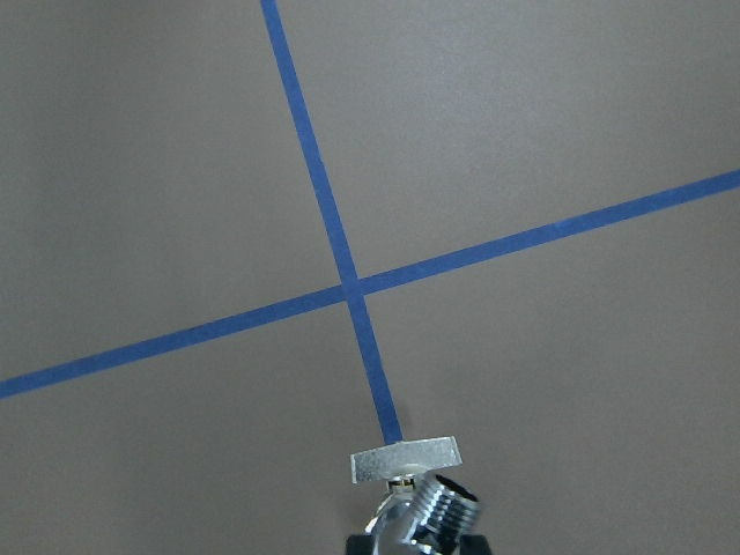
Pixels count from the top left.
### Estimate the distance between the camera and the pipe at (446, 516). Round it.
Roughly 18 cm.

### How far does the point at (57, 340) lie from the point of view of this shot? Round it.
Roughly 31 cm.

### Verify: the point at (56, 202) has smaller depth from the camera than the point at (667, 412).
No.

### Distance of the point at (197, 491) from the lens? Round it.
Roughly 29 cm.

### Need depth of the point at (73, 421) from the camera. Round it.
Roughly 30 cm.

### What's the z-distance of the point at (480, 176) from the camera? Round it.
Roughly 32 cm.

